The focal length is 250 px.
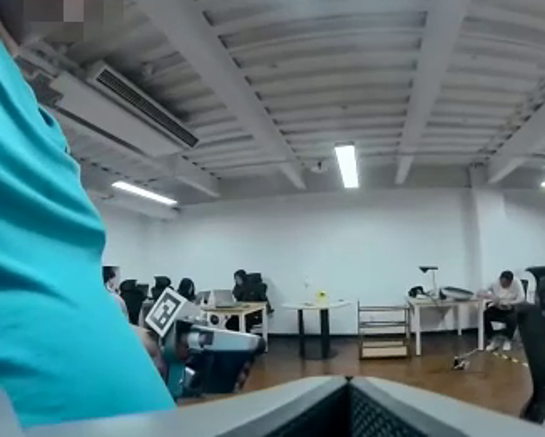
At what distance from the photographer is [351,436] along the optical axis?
0.085 metres

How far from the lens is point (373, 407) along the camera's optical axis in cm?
7.6

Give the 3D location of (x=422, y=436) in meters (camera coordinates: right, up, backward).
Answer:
(0.039, -0.064, -0.049)

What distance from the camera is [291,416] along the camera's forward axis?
2.82 inches

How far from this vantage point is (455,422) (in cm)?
5.0

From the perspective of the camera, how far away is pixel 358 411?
8.5 cm

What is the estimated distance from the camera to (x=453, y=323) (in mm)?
3022

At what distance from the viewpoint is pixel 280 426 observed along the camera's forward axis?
0.217 ft

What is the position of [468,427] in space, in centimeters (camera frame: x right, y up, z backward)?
(5.5, -6.4, -4.5)

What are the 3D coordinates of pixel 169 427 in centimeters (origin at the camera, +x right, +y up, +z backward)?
(-3.6, -6.2, -6.5)

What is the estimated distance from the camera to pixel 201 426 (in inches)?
2.64

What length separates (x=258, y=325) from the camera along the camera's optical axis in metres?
4.046
